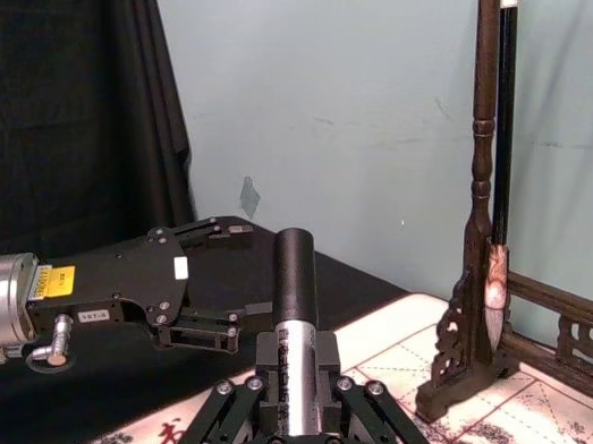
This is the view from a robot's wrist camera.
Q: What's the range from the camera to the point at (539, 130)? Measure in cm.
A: Approximately 36.2 centimetres.
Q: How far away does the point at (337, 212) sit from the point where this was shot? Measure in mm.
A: 602 millimetres from the camera.
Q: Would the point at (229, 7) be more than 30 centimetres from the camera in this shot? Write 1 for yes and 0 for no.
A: 1
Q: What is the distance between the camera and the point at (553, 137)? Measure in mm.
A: Depth: 355 millimetres.
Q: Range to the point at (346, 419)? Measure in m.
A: About 0.145 metres.
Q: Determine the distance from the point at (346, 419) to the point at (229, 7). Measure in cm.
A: That's roughly 66.6 centimetres.
